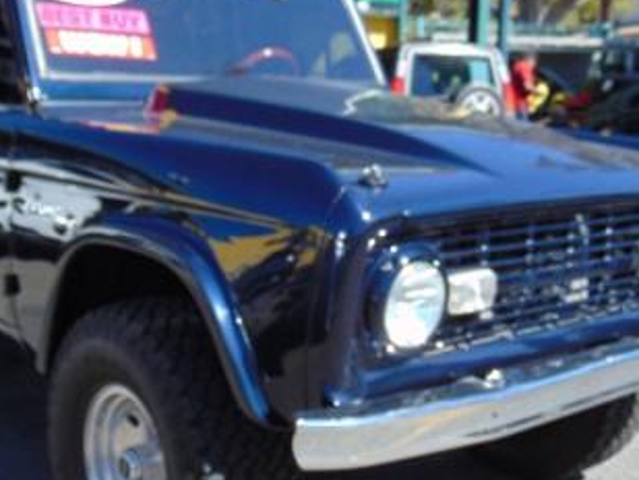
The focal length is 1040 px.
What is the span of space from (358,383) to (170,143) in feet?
2.79

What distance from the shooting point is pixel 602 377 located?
9.42 ft

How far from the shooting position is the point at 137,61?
375 cm

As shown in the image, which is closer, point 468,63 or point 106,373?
point 106,373

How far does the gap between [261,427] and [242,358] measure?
0.22 metres

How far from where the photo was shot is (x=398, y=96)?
405cm

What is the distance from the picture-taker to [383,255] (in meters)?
2.45

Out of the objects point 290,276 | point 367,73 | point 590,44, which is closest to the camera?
point 290,276

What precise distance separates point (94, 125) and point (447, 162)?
106 centimetres

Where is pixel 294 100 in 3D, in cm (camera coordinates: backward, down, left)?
(-342, -45, 8)

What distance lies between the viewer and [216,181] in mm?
2625

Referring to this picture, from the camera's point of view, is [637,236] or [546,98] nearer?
[637,236]

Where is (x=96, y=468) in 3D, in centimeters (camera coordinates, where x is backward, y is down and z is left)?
(-306, 69, 67)

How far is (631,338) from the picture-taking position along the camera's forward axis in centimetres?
313

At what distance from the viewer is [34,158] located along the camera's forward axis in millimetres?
3215

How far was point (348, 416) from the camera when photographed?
236 cm

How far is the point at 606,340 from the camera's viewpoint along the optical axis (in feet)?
10.1

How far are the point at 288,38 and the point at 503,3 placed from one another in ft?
35.8

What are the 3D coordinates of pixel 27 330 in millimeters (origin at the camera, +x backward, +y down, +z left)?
(-3390, 299, 969)

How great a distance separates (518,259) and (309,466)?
0.87 m

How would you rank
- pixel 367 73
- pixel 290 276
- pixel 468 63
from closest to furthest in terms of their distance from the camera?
pixel 290 276 → pixel 367 73 → pixel 468 63

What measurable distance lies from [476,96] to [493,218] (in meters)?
2.14

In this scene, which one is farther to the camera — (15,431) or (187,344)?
(15,431)
